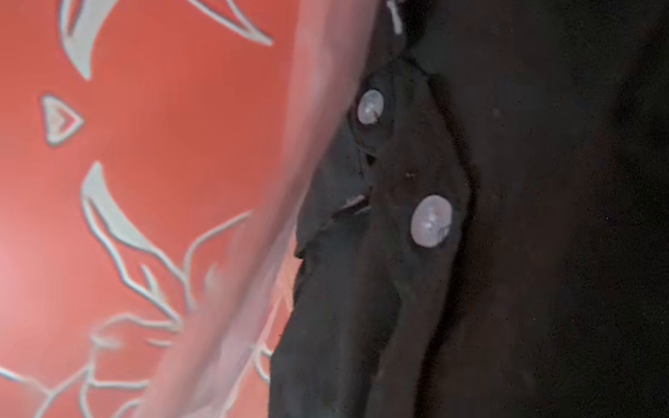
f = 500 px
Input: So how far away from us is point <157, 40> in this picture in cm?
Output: 52.8
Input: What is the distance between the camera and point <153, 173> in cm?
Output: 55.5
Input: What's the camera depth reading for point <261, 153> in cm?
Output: 55.6
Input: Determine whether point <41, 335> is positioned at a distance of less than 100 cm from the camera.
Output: yep
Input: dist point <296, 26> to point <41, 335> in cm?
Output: 39.5
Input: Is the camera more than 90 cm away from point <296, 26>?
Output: nope
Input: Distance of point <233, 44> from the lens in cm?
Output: 53.1
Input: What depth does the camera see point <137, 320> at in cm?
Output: 59.1
